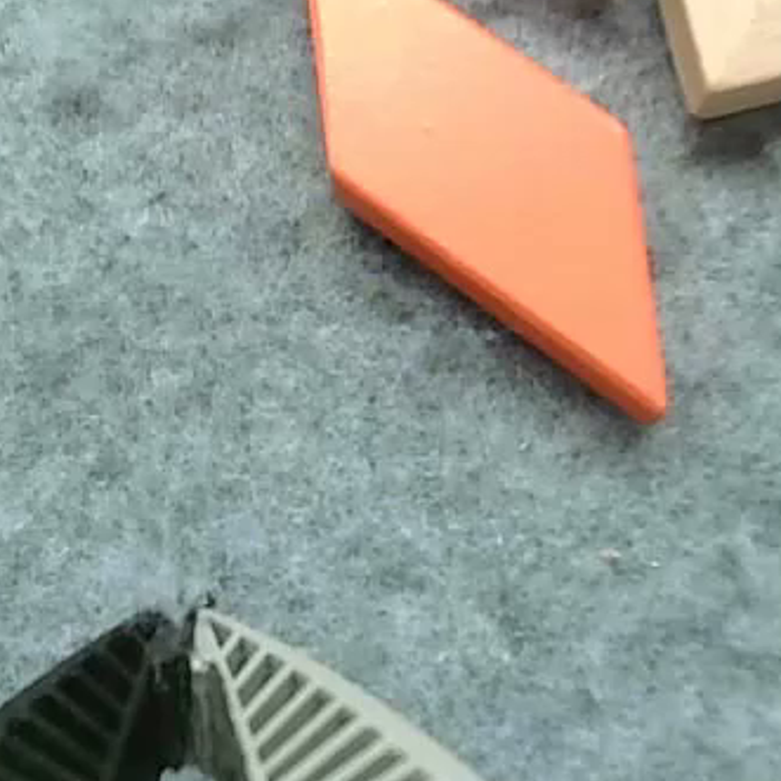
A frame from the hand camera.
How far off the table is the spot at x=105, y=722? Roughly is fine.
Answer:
3 cm
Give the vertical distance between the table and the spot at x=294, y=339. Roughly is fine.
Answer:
0 cm
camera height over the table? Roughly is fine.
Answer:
13 cm
